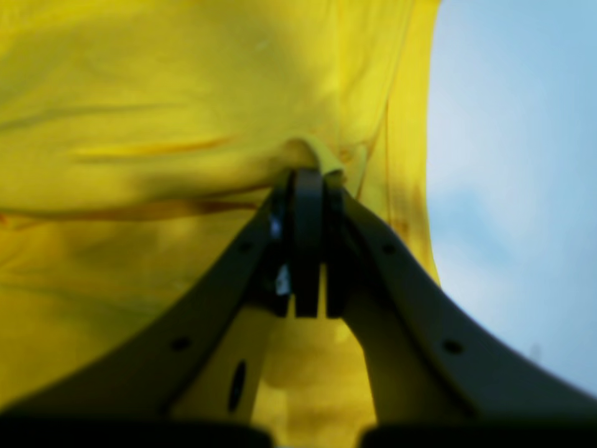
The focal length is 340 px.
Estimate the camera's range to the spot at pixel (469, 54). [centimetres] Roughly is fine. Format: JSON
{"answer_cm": 13}
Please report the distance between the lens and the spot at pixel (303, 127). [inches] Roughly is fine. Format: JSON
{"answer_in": 5}
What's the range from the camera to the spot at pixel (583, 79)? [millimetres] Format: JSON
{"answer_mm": 130}
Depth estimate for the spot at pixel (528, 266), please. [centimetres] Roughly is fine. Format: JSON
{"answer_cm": 15}
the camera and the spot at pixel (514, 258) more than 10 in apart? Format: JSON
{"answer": false}
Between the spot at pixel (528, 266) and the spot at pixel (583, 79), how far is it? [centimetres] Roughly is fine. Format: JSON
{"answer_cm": 8}
